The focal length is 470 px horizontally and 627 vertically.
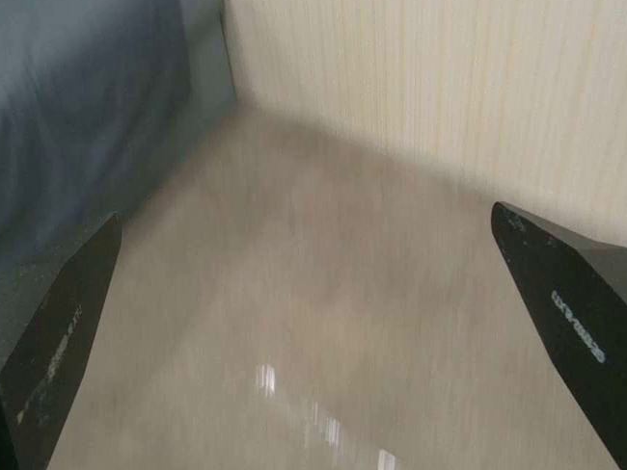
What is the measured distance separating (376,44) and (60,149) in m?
0.552

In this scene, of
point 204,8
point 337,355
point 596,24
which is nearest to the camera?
point 596,24

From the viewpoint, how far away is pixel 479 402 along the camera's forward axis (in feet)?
2.293

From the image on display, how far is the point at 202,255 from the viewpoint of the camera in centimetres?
89.1

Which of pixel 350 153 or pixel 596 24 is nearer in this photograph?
pixel 596 24

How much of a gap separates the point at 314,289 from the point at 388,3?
378 millimetres

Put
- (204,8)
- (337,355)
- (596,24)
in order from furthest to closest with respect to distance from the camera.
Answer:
(204,8)
(337,355)
(596,24)

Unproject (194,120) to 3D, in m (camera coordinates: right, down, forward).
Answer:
(-0.268, -0.192, 1.022)

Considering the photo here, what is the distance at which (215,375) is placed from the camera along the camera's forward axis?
2.421 ft

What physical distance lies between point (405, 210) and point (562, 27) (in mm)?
376

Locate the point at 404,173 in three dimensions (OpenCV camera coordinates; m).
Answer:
(0.183, -0.095, 0.974)

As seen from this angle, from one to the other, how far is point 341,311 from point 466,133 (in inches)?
12.09

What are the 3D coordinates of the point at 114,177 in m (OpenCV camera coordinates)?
(-0.369, -0.080, 0.832)

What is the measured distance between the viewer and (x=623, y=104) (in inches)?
24.62

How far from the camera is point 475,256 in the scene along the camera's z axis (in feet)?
2.822

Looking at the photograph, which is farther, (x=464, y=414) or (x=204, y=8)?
(x=204, y=8)

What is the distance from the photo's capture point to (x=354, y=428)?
681 mm

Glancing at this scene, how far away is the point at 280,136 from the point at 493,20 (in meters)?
0.523

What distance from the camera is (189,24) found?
0.916 metres

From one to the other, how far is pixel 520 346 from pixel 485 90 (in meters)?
0.298

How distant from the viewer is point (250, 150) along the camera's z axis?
1.056 m

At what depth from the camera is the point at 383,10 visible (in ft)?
2.515

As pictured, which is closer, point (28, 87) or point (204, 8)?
point (28, 87)
